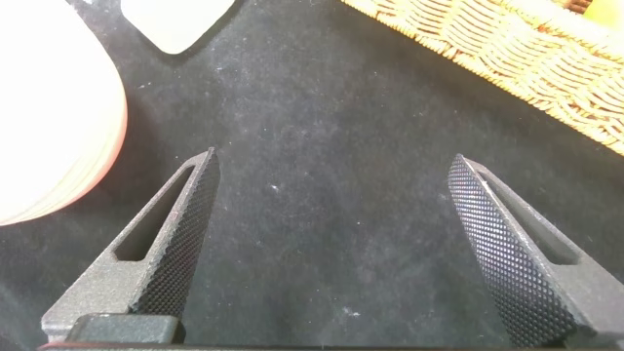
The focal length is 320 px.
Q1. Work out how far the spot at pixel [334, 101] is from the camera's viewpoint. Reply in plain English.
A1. Roughly 22.5 cm.

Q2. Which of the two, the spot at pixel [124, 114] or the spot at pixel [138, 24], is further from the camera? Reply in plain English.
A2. The more distant is the spot at pixel [138, 24].

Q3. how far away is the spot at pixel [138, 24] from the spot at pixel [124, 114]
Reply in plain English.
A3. Best guess: 8.8 cm.

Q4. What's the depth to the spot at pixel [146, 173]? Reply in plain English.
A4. Estimated at 22.9 cm.

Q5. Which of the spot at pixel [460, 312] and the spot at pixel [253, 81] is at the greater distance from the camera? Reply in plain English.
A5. It's the spot at pixel [253, 81].

